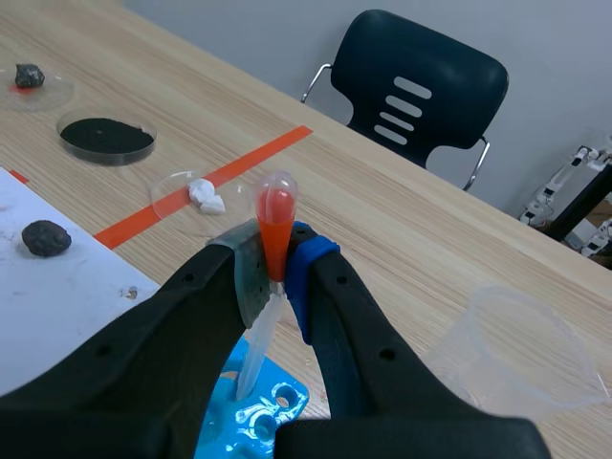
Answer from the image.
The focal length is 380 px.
The distance from the camera to the dropper at pixel 275,215 is 9.6cm.
The camera is separated from the surface at 513,21 by 124.2cm.
By my estimate, the surface at 204,445 is 14.2cm from the camera.
The 3D distance between the dropper at pixel 275,215 and the surface at 204,445 comes to 10.3cm.
Relative to the surface at 148,219, the surface at 572,115 is further back by 110.8cm.
From where the picture was taken, the surface at 406,142 is about 112.2cm away.
The surface at 406,142 and the surface at 184,417 sit about 112.8cm from each other.
The depth of the surface at 516,182 is 165.8cm.
